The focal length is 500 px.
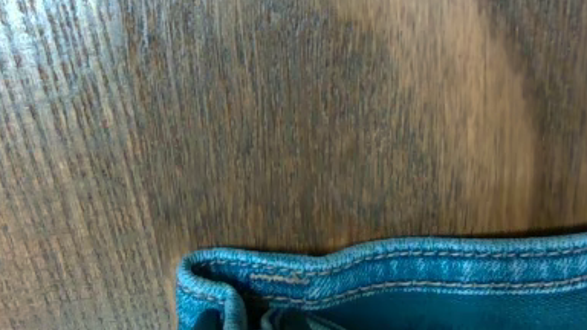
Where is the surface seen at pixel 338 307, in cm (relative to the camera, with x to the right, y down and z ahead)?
(0.9, 2.9, 10.0)

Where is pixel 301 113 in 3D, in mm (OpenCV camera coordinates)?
(1, -9, 92)

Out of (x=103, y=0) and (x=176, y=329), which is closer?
(x=103, y=0)

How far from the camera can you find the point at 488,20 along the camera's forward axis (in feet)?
0.291

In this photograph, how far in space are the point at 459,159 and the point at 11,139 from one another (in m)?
0.085

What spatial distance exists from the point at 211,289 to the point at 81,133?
3.9cm

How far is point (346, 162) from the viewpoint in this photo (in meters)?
0.095

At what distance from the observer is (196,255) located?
3.89 inches

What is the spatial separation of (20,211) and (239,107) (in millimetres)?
49

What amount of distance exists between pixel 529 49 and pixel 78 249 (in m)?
0.094

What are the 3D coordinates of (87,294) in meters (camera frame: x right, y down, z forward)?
(-0.043, 0.027, 0.101)

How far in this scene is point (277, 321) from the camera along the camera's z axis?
0.322ft

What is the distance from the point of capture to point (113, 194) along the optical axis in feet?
0.312

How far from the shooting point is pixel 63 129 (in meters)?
0.091

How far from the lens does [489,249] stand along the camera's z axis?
99 millimetres

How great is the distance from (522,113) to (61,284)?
0.318ft

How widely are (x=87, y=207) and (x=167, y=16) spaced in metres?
0.040

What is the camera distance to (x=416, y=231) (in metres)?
0.100

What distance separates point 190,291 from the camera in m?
0.098
